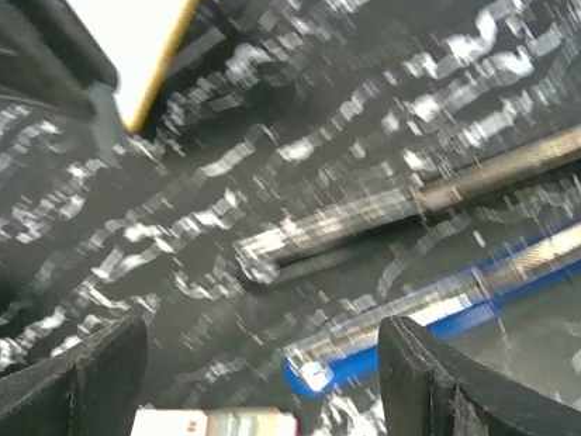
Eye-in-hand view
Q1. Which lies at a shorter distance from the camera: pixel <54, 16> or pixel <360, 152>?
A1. pixel <54, 16>

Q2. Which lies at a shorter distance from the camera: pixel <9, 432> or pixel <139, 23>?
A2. pixel <9, 432>

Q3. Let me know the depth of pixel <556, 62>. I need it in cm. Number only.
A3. 42.7

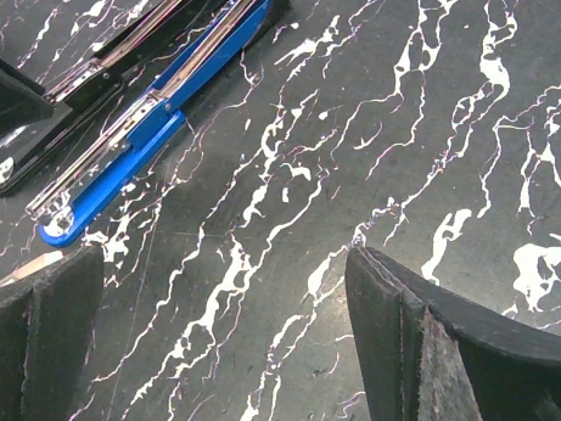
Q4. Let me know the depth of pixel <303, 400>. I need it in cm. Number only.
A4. 30.1

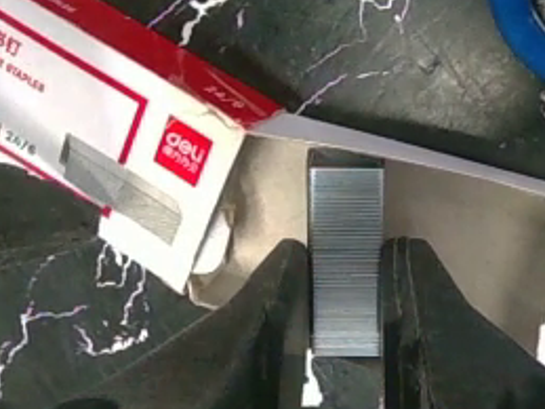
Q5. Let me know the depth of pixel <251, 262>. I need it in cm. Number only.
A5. 16.6

